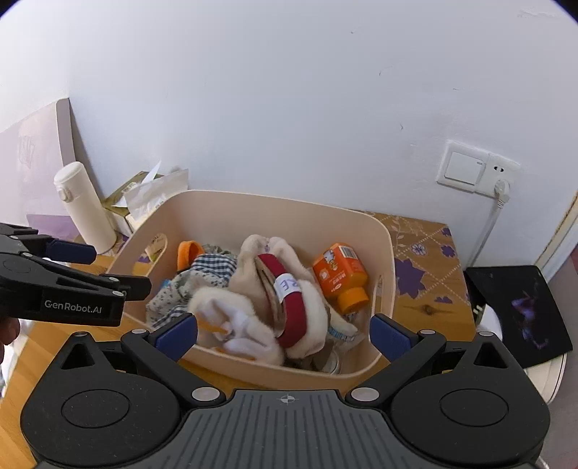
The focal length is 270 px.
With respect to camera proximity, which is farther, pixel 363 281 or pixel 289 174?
pixel 289 174

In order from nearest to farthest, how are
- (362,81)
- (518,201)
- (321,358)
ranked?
1. (321,358)
2. (362,81)
3. (518,201)

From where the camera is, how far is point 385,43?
27.7 cm

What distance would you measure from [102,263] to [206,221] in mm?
235

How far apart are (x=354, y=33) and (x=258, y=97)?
0.601ft

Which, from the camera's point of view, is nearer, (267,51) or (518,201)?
(267,51)

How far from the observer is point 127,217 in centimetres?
39.5

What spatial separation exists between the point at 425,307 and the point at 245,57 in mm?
458

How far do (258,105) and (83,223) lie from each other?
361mm

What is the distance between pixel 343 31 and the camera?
0.28 meters

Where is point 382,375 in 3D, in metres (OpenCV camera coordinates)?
(0.025, 0.033, 0.066)

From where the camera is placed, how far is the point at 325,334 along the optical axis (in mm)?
241

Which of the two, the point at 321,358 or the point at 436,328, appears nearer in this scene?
the point at 321,358

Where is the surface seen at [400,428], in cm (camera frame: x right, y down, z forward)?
(2.3, 3.7, 4.5)

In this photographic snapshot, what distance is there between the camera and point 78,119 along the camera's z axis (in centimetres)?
41.0

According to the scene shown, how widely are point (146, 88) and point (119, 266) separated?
33.7cm

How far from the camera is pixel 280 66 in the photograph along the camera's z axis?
33.1 centimetres

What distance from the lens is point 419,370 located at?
0.215 ft

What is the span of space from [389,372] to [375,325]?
54 mm

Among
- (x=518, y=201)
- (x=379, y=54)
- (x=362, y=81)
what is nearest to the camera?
(x=379, y=54)

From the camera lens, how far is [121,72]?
33.9cm

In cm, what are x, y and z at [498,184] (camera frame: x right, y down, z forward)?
(38.5, -12.9, 37.6)

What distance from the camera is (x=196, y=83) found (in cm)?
36.0
